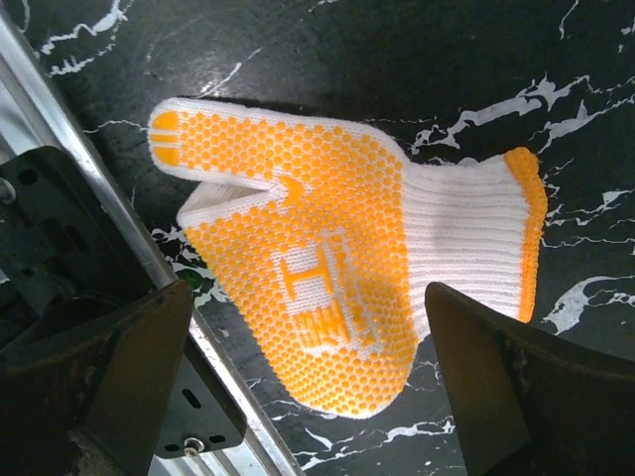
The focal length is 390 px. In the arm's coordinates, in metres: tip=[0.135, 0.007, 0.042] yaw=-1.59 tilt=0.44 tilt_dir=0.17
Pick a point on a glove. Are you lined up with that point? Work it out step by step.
Glove: pixel (324, 233)
Where the gripper would land: (308, 288)
Offset right in the image ≈ 0.006 m
Offset up in the image ≈ 0.018 m
Image right, in the arm's axes = (cos(yaw), sin(yaw)) = (cos(-1.59), sin(-1.59)) = (-0.019, -1.000)
Image up, in the arm's axes = (-sin(yaw), cos(yaw)) = (1.000, -0.019)
Move = offset right * image right + offset up * image up = 0.006 * (-0.019, -1.000) + 0.018 * (1.000, -0.019) = (0.018, -0.006) m
Goal = tip + move = (0.135, 0.007) + (0.018, -0.006) = (0.153, 0.001) m
Distance to move = sqrt(0.018^2 + (-0.006)^2) = 0.019 m
Lined up (within 0.02 m)? 0.019 < 0.02, so yes
